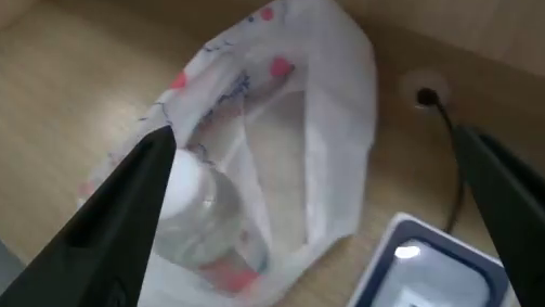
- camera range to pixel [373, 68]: 34.8 cm
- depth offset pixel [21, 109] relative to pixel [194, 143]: 8.0 cm
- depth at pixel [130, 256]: 8.3 cm
